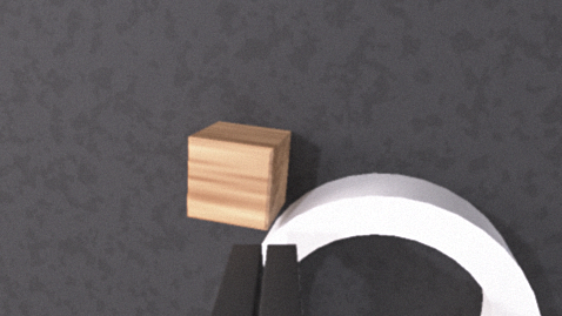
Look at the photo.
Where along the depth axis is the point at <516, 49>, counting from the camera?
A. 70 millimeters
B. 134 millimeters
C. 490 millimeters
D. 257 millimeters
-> B
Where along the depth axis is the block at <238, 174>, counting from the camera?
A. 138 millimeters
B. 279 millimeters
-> A
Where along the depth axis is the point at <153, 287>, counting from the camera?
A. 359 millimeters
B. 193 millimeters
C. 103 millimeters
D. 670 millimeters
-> B
